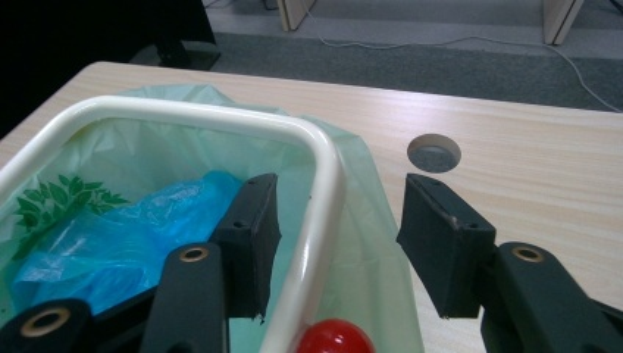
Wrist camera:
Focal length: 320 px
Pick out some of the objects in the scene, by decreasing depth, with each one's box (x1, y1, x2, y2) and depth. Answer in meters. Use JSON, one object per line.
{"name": "black monitor", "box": [0, 0, 216, 138], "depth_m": 1.107}
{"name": "blue plastic bag", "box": [12, 172, 241, 315], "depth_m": 0.151}

